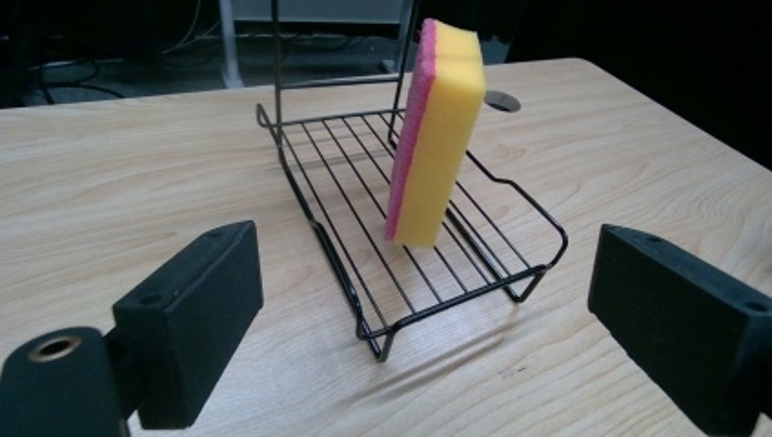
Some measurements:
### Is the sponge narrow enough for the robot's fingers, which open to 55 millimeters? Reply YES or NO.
YES

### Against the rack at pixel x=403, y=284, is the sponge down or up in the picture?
up

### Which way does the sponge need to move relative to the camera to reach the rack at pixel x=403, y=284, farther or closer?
farther

